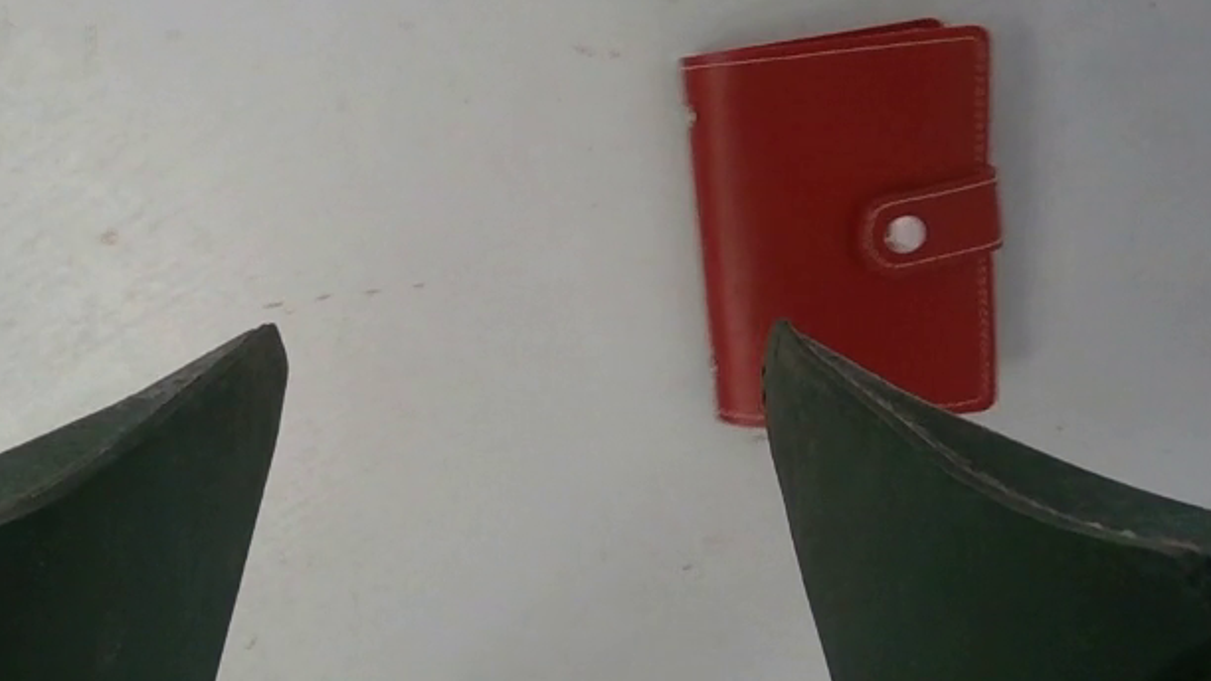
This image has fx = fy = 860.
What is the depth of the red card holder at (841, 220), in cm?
22.6
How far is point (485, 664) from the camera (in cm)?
28.4
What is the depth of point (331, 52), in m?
0.25
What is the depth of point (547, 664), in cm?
28.2
